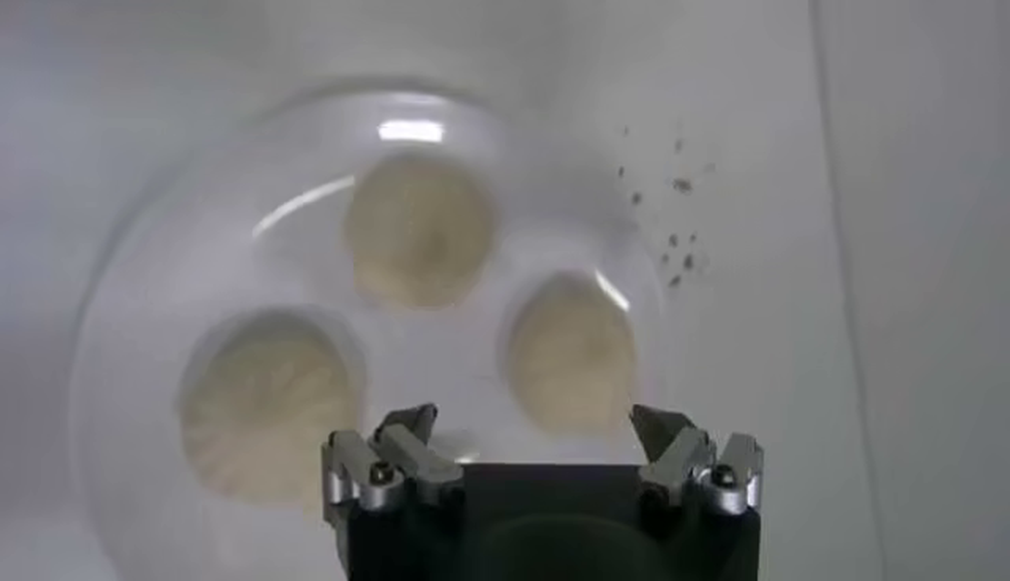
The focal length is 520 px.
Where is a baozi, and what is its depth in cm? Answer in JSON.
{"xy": [570, 354], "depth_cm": 33.5}
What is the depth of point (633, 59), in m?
0.377
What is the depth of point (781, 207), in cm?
41.4
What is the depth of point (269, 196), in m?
0.272
